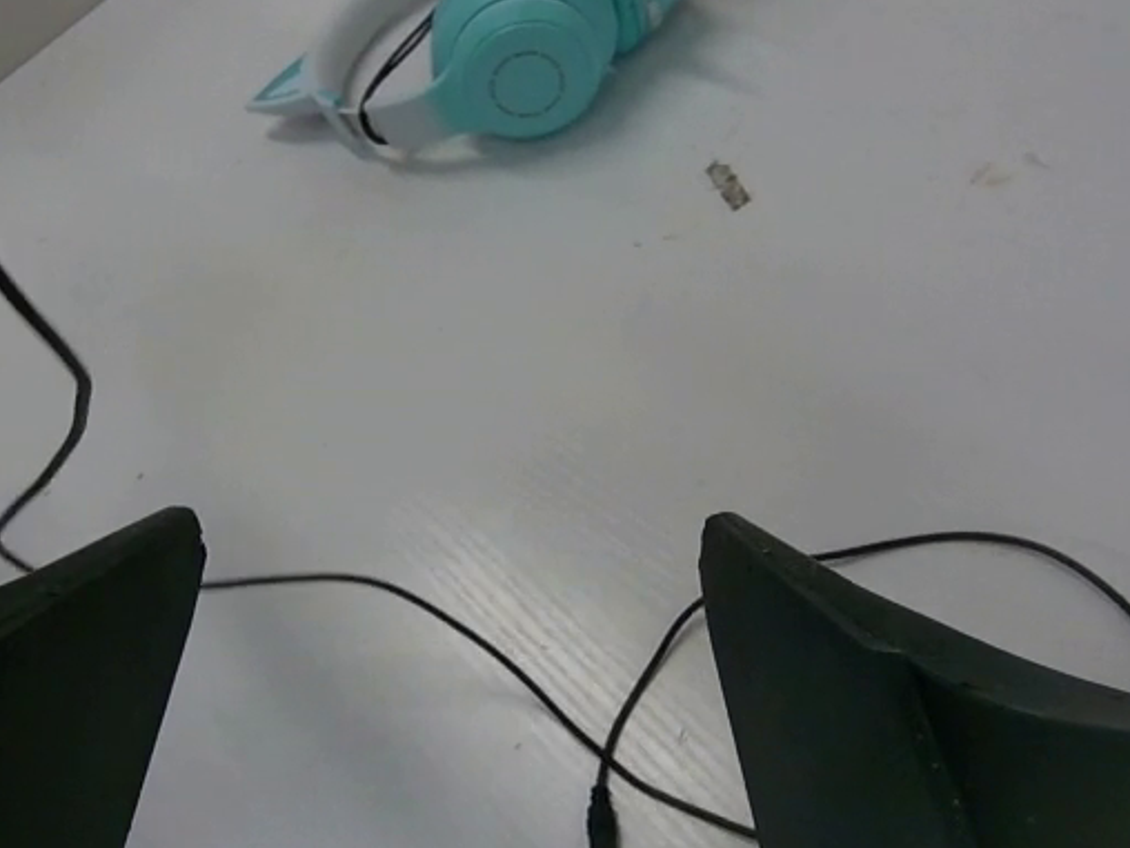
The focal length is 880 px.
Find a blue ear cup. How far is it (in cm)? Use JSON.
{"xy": [528, 18], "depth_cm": 36.7}
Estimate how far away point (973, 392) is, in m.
0.289
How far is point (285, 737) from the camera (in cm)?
30.1
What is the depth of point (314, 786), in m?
0.288
